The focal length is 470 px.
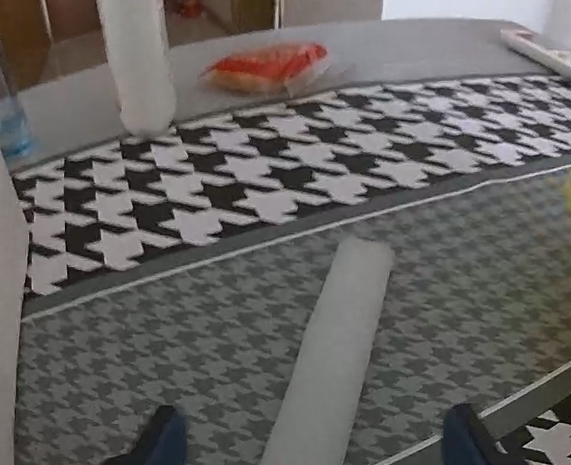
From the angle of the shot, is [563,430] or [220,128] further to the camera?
[220,128]

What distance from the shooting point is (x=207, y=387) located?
0.482ft

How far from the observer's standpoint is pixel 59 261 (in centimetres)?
19.7

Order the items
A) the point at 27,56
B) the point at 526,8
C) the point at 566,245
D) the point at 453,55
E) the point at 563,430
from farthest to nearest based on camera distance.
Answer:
the point at 27,56 → the point at 526,8 → the point at 453,55 → the point at 566,245 → the point at 563,430

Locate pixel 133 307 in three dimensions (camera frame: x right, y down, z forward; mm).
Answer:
(-59, 28, 174)

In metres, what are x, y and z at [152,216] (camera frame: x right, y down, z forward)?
(-0.063, -0.009, 0.217)

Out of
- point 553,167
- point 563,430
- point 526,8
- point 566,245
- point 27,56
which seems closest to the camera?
point 563,430

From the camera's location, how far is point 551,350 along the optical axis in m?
0.15

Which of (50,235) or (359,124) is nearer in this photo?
(50,235)

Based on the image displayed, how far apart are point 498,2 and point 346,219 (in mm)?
1517

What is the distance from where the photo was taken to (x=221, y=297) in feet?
0.58

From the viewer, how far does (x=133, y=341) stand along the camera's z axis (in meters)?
0.16

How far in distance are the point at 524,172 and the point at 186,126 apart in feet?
0.67

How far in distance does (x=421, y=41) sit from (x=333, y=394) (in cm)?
38.6

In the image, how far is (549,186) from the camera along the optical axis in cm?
23.2

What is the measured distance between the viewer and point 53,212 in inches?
8.84

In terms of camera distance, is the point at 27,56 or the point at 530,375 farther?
the point at 27,56

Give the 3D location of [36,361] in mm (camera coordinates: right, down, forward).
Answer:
(-95, 46, 155)

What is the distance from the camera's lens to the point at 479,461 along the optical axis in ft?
0.26

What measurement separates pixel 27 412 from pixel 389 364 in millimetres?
129

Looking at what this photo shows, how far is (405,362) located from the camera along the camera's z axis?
0.15 metres

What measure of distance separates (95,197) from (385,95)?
20.1 cm

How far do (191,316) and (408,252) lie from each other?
0.302 feet
